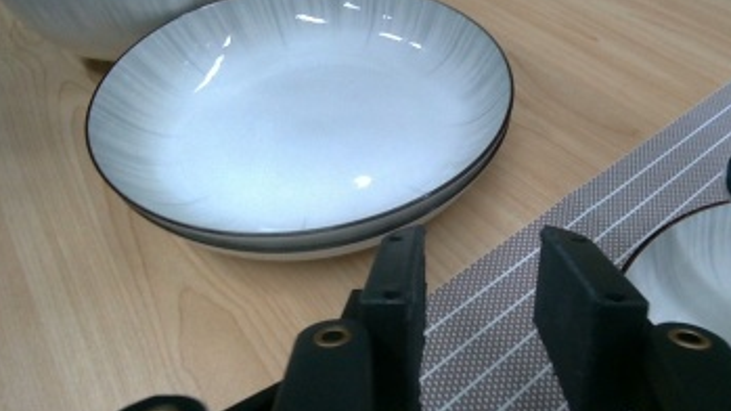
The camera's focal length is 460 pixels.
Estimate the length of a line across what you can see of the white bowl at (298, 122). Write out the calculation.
Physical span ≈ 16.7 cm
Opposite edges: (89, 125), (505, 125)
Span in the image = 505 − 89 = 416 px
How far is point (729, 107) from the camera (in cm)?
25.8
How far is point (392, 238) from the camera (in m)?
0.101
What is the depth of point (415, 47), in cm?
24.8
